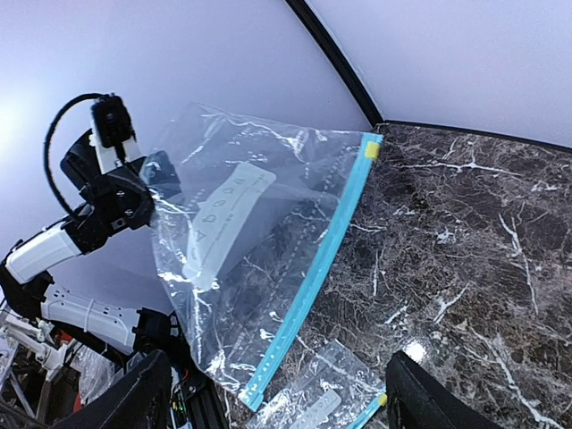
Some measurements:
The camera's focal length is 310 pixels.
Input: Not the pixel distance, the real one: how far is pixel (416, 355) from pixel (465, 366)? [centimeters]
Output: 6.8 cm
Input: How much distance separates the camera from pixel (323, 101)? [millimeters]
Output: 764 mm
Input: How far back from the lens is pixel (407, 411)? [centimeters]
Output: 7.6 cm
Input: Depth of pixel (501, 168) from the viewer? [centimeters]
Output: 42.0 cm
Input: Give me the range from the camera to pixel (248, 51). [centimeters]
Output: 65.7 cm
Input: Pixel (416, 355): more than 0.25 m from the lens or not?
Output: yes
